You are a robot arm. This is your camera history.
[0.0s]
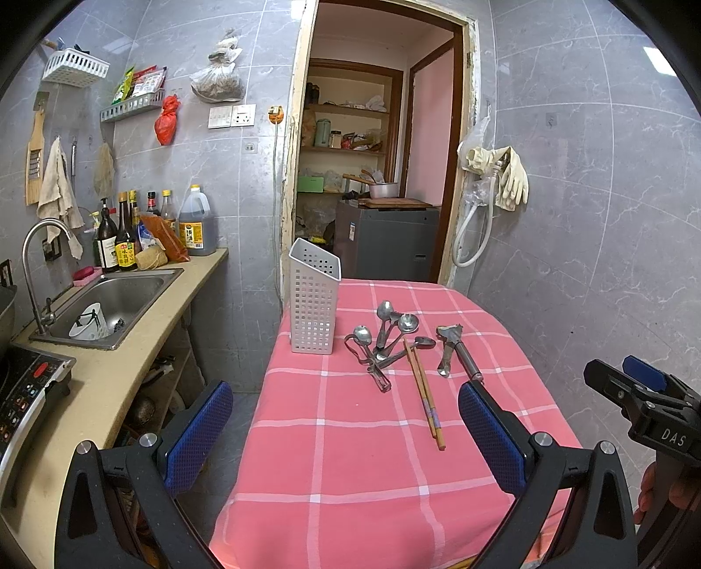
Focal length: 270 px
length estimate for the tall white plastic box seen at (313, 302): 19.4 cm
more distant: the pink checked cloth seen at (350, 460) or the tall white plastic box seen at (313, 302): the tall white plastic box
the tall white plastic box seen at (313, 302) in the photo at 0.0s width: 7.3 cm
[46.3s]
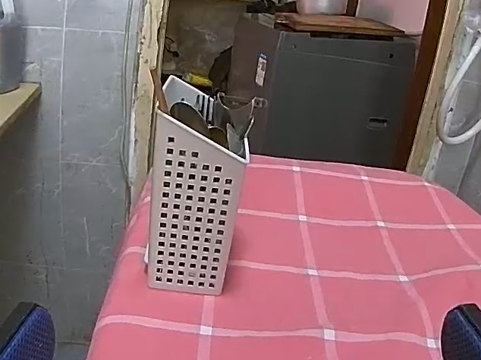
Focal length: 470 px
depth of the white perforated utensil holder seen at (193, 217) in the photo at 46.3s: 38.4 cm
